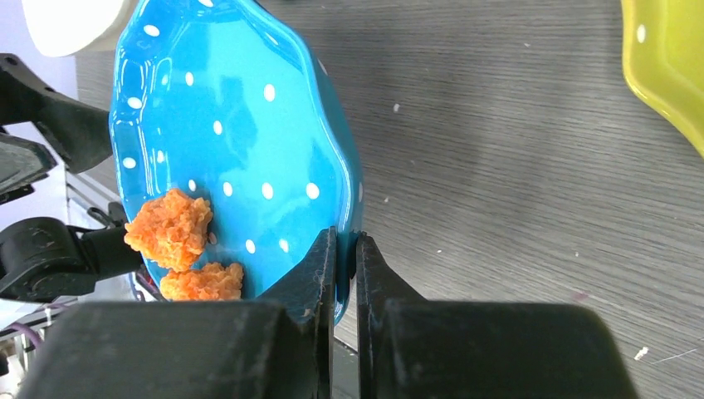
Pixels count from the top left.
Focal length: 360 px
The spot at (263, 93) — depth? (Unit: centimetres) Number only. 15.9
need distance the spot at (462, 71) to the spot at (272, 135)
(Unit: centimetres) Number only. 11.8
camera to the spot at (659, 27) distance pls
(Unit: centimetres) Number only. 14.5
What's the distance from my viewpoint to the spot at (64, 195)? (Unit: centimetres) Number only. 66.6
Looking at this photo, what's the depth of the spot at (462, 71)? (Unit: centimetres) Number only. 20.6
